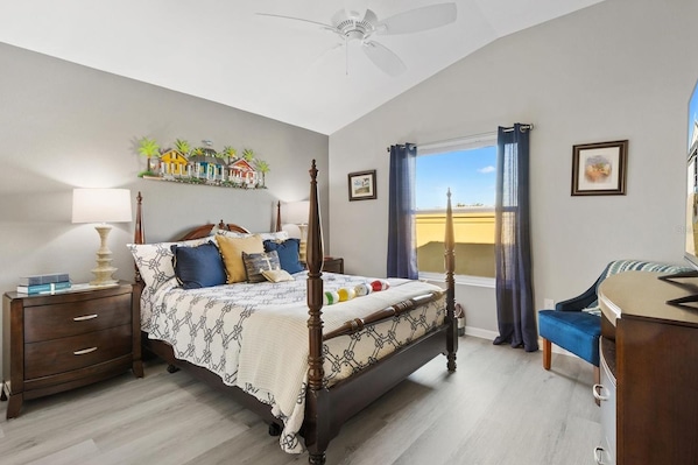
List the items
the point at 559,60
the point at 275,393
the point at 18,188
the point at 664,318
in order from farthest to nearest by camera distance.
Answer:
the point at 559,60, the point at 18,188, the point at 275,393, the point at 664,318

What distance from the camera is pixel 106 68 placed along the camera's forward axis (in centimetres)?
298

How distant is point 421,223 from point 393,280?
1556mm

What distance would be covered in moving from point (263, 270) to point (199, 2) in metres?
2.12

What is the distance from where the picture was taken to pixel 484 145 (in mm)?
3787

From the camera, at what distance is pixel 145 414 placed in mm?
2309

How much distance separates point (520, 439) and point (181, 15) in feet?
11.7

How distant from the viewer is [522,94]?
11.3ft

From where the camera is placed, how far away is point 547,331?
2.83m

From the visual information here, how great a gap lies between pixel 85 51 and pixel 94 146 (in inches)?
28.8

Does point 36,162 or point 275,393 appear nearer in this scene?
point 275,393

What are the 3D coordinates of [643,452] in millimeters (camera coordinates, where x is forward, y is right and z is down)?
(1010, 828, 618)

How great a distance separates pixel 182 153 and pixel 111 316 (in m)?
1.66

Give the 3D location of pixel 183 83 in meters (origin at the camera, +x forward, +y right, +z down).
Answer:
(3.38, -1.60, -1.44)

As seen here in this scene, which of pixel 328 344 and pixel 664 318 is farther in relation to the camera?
pixel 328 344

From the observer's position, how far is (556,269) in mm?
3325

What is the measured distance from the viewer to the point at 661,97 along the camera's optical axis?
2.79 m

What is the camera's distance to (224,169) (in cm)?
385

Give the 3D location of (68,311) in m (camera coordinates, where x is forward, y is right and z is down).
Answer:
(2.45, -1.96, 0.55)

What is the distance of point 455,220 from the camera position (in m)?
4.11

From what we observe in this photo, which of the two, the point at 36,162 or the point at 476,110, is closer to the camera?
the point at 36,162

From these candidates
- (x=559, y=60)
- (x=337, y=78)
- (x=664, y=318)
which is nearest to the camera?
(x=664, y=318)

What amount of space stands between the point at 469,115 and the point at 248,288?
2.84 meters
